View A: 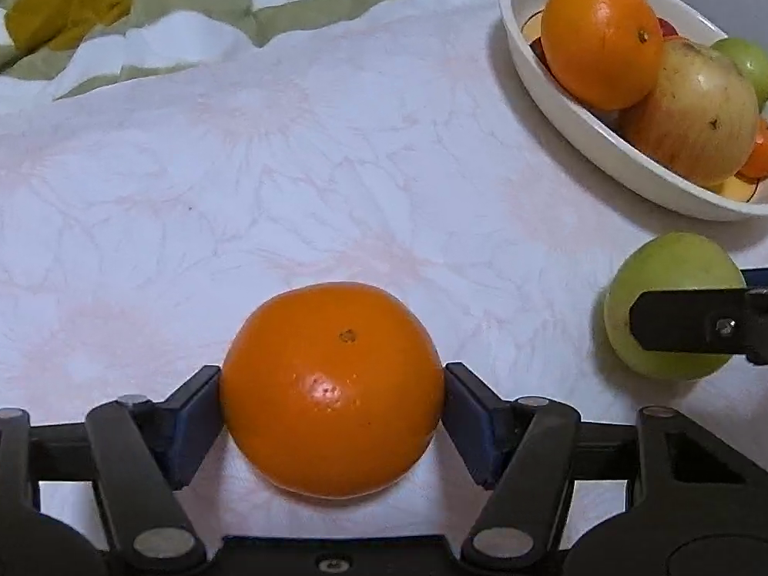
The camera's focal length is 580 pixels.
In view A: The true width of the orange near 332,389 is 55 millimetres.
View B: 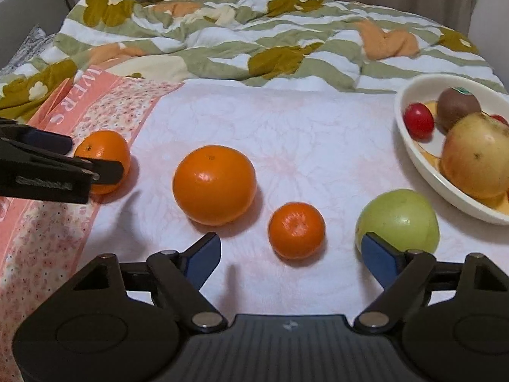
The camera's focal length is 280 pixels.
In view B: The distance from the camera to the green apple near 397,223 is 155 millimetres.
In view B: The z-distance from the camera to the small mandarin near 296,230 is 170 millimetres.
